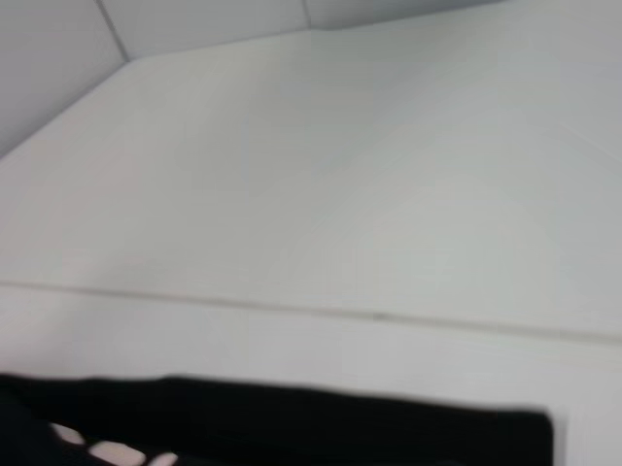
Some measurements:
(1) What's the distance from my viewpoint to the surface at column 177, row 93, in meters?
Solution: 0.919
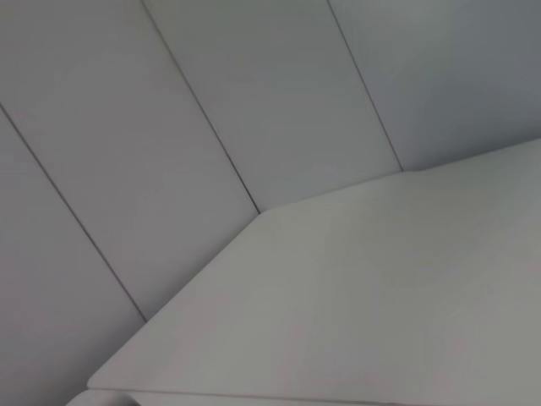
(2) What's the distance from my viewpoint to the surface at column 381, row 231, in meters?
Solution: 0.826
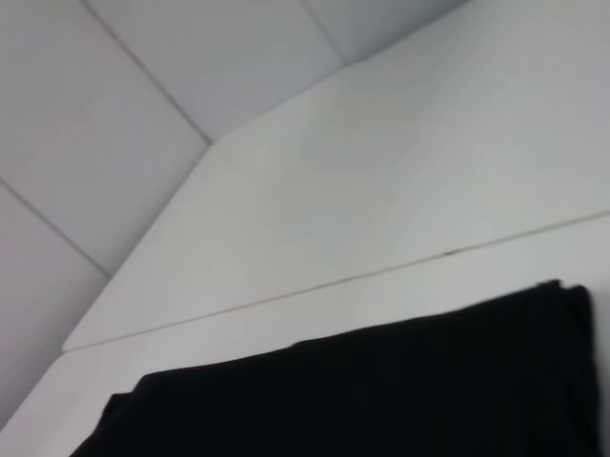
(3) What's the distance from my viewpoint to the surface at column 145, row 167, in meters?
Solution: 1.169
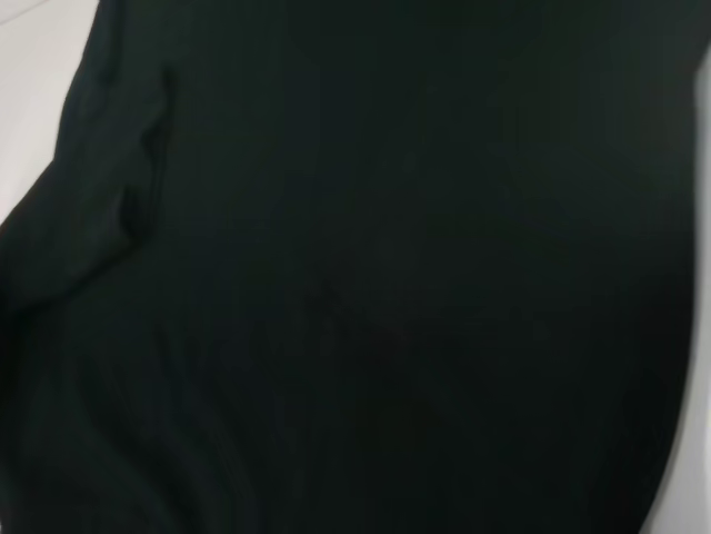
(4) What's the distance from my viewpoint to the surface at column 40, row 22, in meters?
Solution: 0.617
